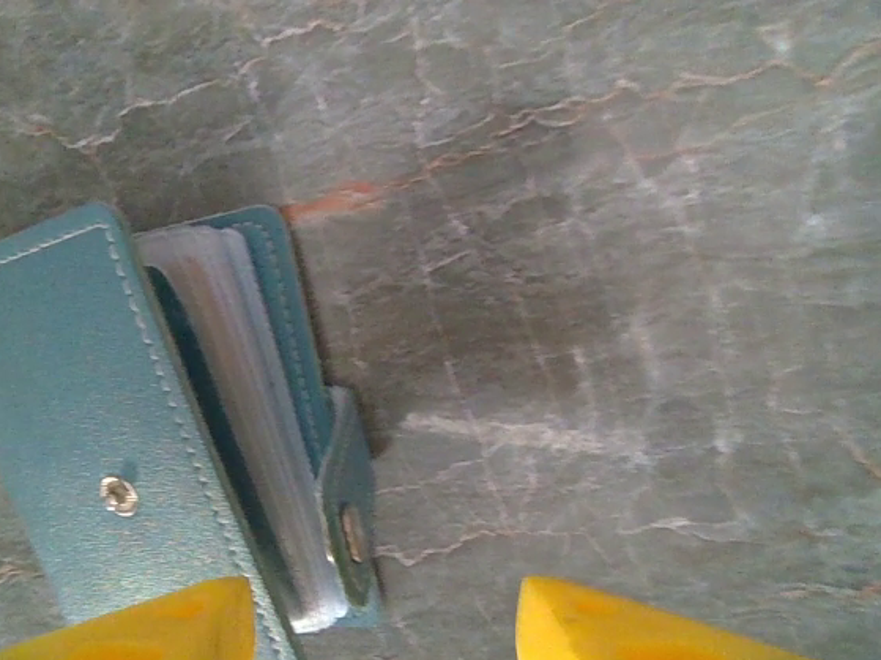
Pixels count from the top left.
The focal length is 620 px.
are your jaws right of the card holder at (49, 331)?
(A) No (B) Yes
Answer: B
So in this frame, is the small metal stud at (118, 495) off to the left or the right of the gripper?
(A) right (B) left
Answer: B
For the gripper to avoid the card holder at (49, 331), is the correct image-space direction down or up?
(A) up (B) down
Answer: B
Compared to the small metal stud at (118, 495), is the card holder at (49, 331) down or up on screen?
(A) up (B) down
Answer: A
